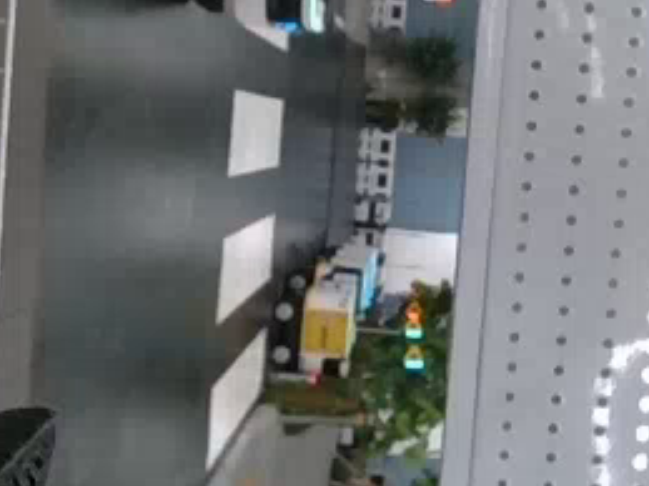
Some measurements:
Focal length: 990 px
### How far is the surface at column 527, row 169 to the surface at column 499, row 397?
The 3D distance between the surface at column 527, row 169 and the surface at column 499, row 397 comes to 4.8 in.

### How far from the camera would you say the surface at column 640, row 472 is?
The scene depth at the surface at column 640, row 472 is 20.7 in.

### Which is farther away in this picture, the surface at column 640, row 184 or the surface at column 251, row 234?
Comparing the surface at column 640, row 184 with the surface at column 251, row 234, the object at greater depth is the surface at column 251, row 234.

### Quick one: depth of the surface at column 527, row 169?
The scene depth at the surface at column 527, row 169 is 20.1 in.

